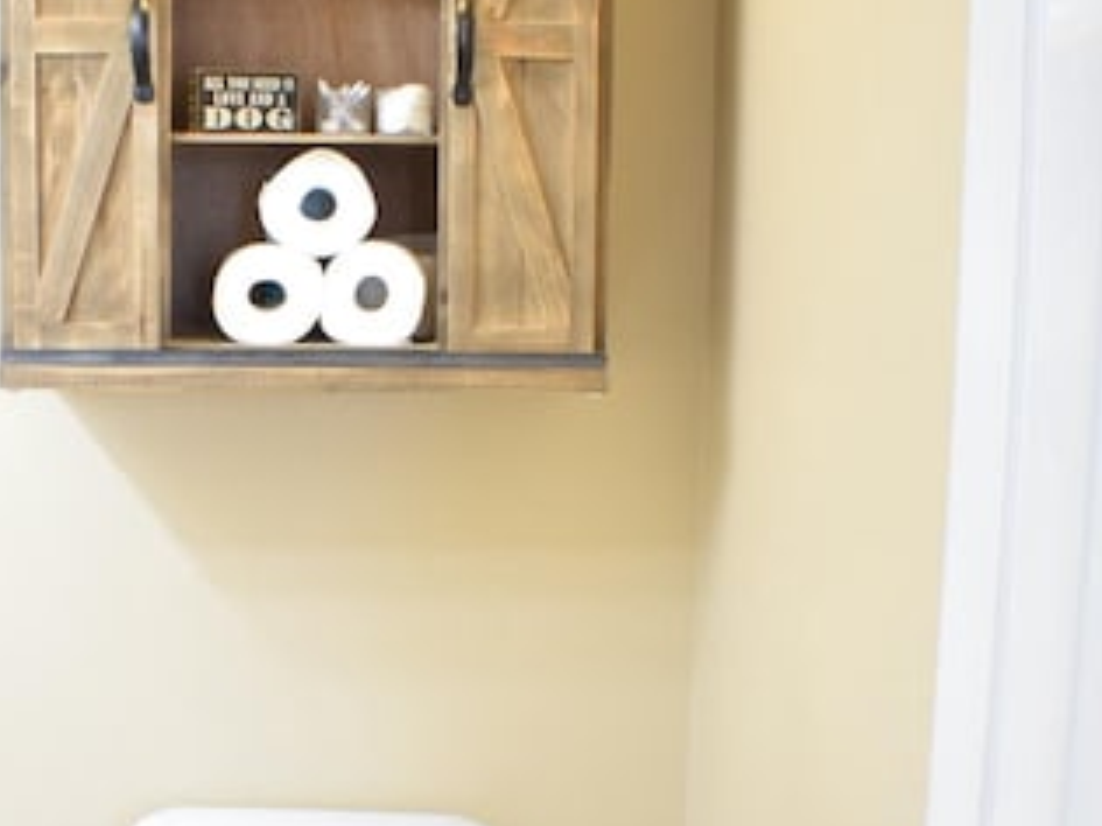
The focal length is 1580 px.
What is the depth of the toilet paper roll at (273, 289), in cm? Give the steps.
Edges: (211, 295), (322, 295)
Physical size ≈ 14.1 cm
Size in pixels = 322 - 211 = 111 px
Distance from the camera = focal length · physical size / size in pixels = 1580 · 14.1 / 111 = 200.7 cm
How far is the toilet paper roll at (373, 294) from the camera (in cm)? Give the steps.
Edges: (373, 238), (373, 350)
Physical size ≈ 14.1 cm
Size in pixels = 350 - 238 = 112 px
Distance from the camera = focal length · physical size / size in pixels = 1580 · 14.1 / 112 = 198.9 cm
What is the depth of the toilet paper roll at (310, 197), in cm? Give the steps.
Edges: (257, 204), (377, 204)
Physical size ≈ 15.3 cm
Size in pixels = 377 - 257 = 120 px
Distance from the camera = focal length · physical size / size in pixels = 1580 · 15.3 / 120 = 201.4 cm
